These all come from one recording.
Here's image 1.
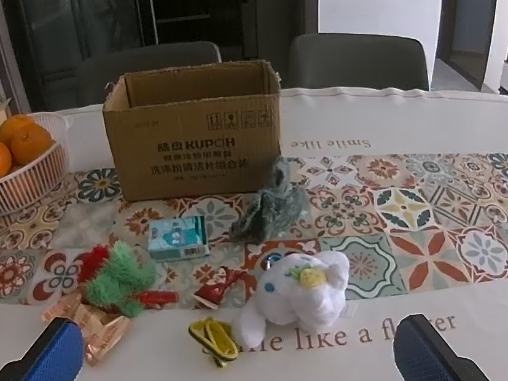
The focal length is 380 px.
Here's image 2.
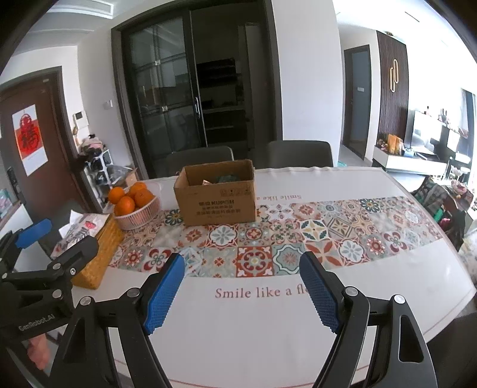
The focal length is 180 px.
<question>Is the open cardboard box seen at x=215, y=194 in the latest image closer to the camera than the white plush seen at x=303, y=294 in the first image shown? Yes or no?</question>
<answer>No</answer>
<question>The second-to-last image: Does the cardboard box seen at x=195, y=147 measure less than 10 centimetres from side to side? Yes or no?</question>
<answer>No</answer>
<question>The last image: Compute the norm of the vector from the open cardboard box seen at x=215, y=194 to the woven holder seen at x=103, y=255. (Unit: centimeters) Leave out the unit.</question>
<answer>41.3</answer>
